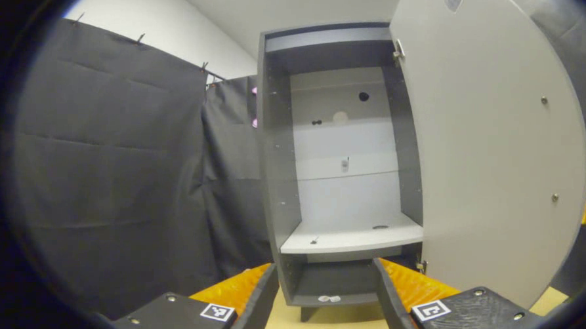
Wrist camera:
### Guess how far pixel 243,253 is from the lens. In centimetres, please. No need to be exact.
109

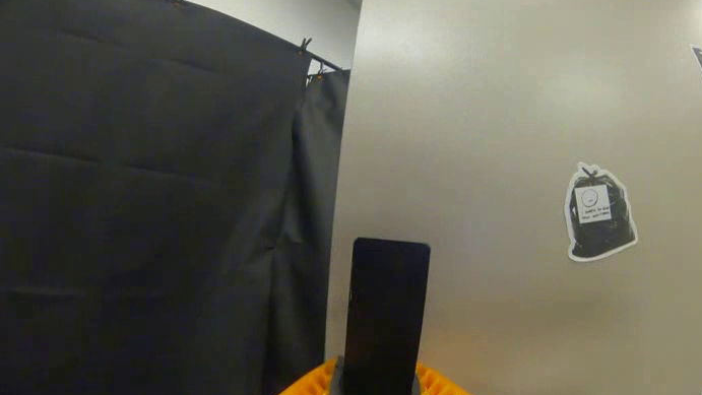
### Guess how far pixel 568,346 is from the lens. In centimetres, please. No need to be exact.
12

